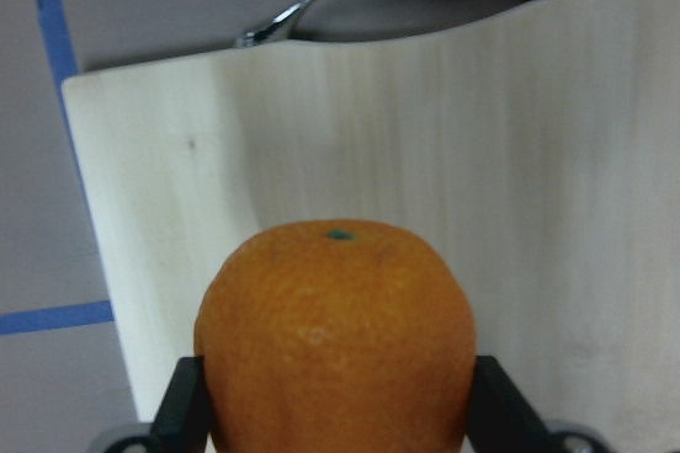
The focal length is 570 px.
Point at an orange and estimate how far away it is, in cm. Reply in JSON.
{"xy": [335, 348], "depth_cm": 12.1}
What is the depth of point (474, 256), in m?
0.206
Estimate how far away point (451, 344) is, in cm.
13.1
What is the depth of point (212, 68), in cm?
20.0
